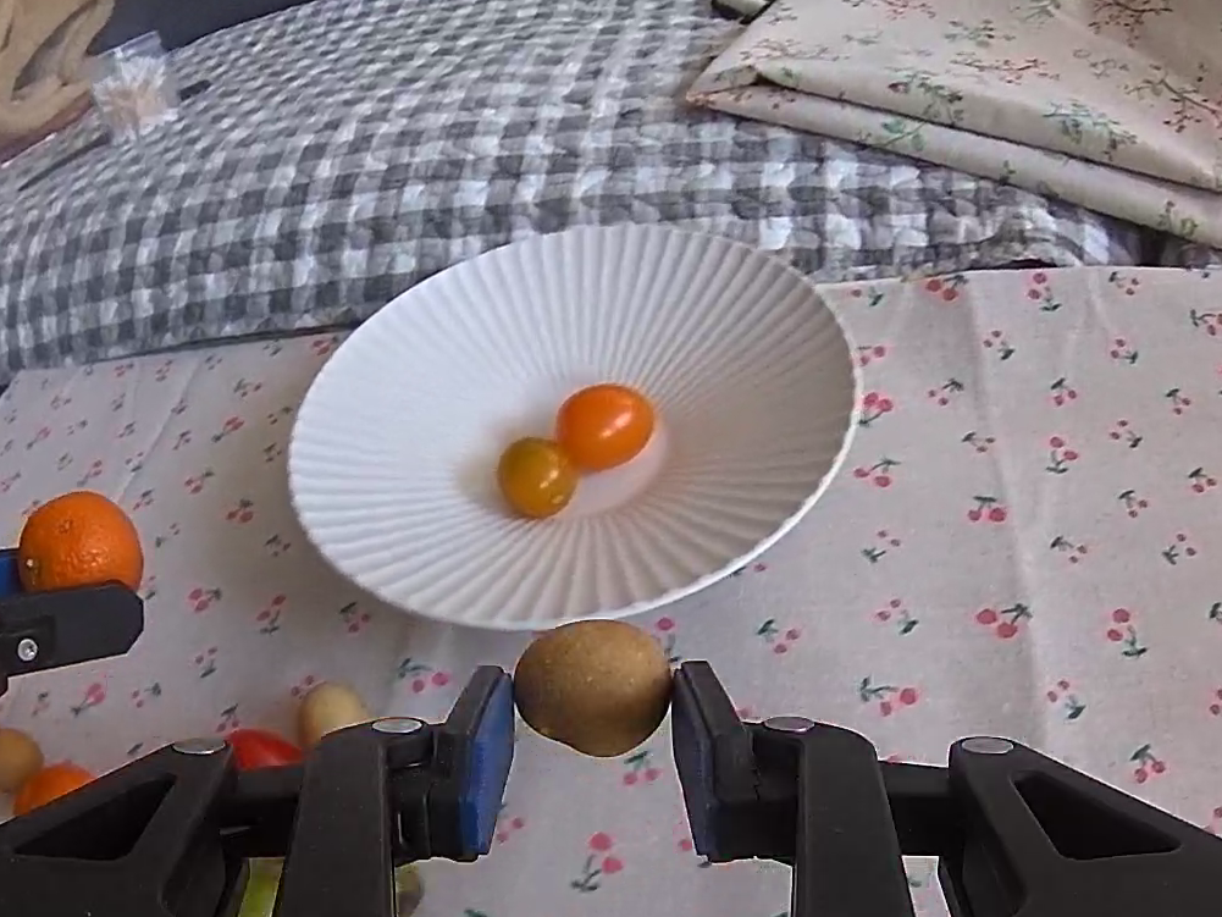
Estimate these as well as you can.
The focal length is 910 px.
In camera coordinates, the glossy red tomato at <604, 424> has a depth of 34.0 centimeters.
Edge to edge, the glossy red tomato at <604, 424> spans 3.8 centimeters.
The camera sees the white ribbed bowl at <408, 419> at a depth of 37.0 centimeters.
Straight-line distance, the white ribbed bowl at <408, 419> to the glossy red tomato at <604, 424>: 8.6 centimeters.
